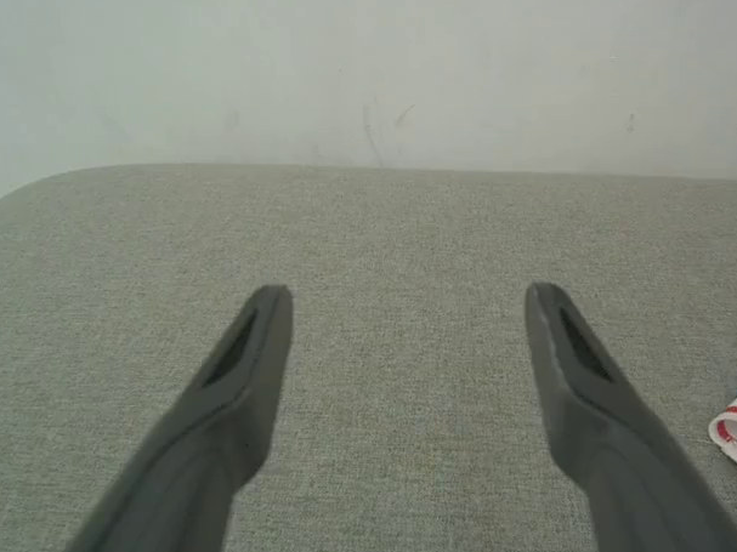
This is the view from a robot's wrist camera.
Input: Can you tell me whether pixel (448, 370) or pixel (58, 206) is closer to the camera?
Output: Of pixel (448, 370) and pixel (58, 206), the one in front from the camera's view is pixel (448, 370).
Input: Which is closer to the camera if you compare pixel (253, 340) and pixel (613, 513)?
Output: Comparing pixel (253, 340) with pixel (613, 513), the nearer to the camera is pixel (613, 513).
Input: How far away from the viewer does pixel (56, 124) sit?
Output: Measured from the camera, pixel (56, 124) is 67.2 cm away.
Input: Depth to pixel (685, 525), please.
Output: The estimated depth of pixel (685, 525) from the camera is 6.1 cm.
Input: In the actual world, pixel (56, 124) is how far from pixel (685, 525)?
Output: The distance of pixel (56, 124) from pixel (685, 525) is about 73.9 cm.
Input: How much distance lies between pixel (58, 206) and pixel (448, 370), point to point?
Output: The vector from pixel (58, 206) to pixel (448, 370) has a length of 34.0 cm.
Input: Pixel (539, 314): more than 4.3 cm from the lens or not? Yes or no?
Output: Yes
